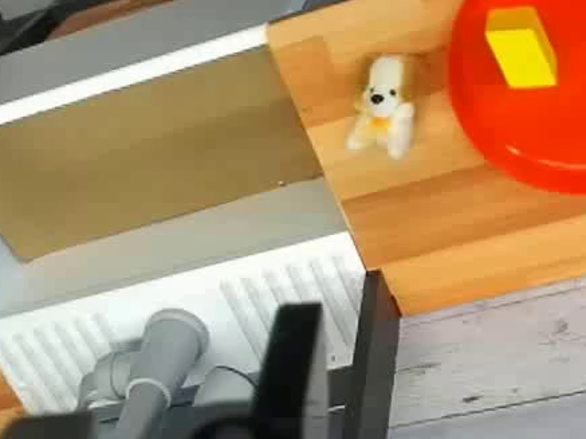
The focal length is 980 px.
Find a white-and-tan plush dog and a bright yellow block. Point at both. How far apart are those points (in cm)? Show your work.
White-and-tan plush dog: pixel (385, 112), depth ≈ 62.7 cm
Bright yellow block: pixel (516, 38), depth ≈ 56.9 cm
Gap across the image ≈ 8.7 cm
Depth gap = 62.7 - 56.9 = 5.8 cm
Total distance = √(gap across the image² + depth gap²) = √(8.7² + 5.8²) = 10.5 cm
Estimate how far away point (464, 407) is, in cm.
65.7
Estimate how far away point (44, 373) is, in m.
0.846
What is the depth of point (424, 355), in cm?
71.3
